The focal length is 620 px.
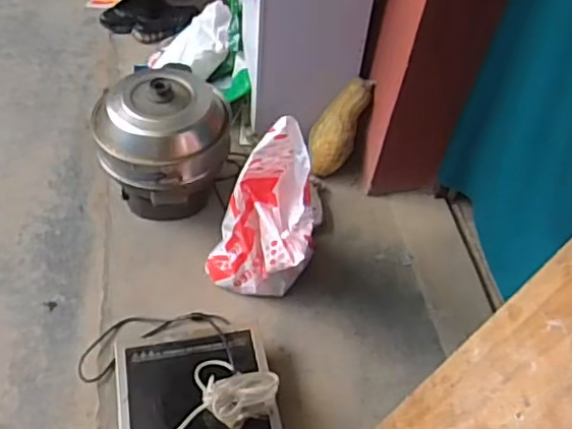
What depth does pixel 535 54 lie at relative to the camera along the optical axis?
66.16 inches

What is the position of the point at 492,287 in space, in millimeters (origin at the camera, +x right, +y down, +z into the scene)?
(690, 243, 2084)

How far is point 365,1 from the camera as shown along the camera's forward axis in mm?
1947

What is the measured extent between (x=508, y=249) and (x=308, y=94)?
2.714 feet

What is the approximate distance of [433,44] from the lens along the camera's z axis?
178.5cm

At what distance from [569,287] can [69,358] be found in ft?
4.664

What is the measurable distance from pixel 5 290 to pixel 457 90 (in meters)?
1.569

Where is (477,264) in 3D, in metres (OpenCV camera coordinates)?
(0.665, 0.174, 2.156)

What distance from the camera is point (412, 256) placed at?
2.140 meters

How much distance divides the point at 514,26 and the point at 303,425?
1.243 meters

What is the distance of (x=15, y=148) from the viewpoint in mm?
2495

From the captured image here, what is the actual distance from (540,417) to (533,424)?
0.021 metres

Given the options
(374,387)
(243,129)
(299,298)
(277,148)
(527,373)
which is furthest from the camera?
(243,129)

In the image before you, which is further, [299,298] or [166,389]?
[299,298]

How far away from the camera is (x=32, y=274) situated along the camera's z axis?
6.695ft

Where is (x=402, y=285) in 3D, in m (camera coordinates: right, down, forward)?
(0.377, 0.229, 2.013)

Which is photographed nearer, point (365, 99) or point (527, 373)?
point (527, 373)

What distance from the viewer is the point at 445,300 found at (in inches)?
83.03

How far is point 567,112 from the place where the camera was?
158.9cm

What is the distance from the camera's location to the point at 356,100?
217.9 cm

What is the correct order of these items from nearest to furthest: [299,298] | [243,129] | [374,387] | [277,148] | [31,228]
[277,148] → [374,387] → [299,298] → [31,228] → [243,129]

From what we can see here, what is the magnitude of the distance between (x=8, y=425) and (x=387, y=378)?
40.70 inches
